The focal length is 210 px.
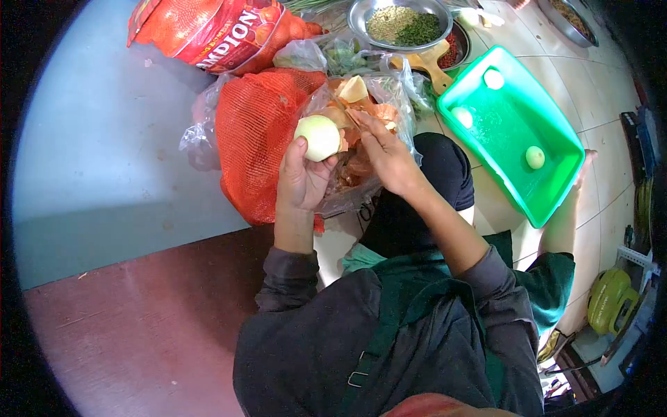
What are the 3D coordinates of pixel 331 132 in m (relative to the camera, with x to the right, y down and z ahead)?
(-0.011, -0.108, 0.266)

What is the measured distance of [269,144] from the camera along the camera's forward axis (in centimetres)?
33.4

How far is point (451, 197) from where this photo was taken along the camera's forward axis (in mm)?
377

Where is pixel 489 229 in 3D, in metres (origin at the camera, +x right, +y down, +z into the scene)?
(0.398, 0.039, 0.468)

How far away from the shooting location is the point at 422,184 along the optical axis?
260mm

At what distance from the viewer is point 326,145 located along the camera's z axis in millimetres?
267

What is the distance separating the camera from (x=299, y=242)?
31.5 centimetres

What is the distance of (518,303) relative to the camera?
7.56 inches

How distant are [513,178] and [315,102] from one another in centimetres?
53.4

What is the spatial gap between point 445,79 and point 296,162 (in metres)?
0.43

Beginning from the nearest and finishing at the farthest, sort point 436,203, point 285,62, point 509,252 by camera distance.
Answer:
point 436,203, point 285,62, point 509,252

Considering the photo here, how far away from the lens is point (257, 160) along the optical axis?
344mm

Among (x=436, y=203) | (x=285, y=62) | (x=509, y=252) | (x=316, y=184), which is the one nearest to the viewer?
(x=436, y=203)

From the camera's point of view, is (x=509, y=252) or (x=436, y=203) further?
(x=509, y=252)

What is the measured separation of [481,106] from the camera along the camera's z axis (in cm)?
43.7

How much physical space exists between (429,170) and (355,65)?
0.32 meters

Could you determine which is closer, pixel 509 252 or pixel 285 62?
pixel 285 62

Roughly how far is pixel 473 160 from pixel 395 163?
1.168 feet

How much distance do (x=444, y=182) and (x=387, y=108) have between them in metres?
0.18

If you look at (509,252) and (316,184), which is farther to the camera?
(509,252)

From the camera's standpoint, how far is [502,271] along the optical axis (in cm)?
22.8

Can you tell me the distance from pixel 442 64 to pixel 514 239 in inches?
21.12

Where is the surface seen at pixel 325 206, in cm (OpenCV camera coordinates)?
(-2.9, -1.7, 42.8)
